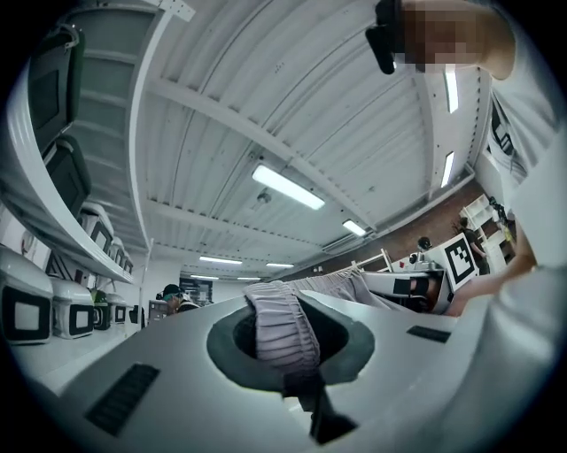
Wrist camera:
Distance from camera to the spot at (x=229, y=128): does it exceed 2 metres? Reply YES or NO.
NO

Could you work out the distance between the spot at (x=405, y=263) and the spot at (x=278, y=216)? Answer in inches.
142.3 inches

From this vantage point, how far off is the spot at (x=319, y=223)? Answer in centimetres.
332.2 centimetres

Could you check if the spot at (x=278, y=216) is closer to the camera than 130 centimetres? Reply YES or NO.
NO

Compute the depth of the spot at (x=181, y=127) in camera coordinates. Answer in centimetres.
107.0 centimetres

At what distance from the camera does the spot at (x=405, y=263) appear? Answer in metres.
2.828 metres

